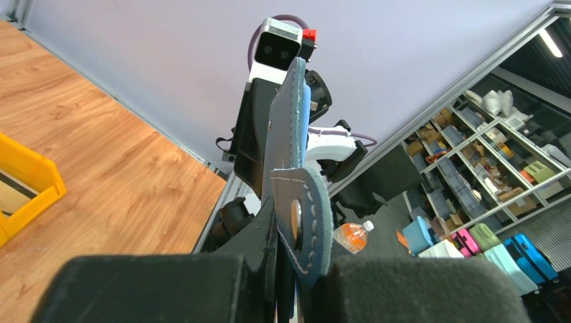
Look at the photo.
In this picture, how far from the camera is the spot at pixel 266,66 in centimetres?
Somewhere near 31.5 centimeters.

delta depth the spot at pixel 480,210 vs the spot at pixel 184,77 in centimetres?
The gap is 343.9 centimeters.

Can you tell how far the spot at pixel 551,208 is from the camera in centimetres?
Looks like 395.3 centimeters.

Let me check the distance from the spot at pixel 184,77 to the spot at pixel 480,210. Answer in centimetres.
475.0 centimeters

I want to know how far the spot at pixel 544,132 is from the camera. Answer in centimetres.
That's 449.7 centimeters.

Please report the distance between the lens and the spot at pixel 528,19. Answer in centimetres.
Somewhere near 70.0 centimeters.

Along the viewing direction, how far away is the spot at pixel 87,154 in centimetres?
65.3 centimeters.

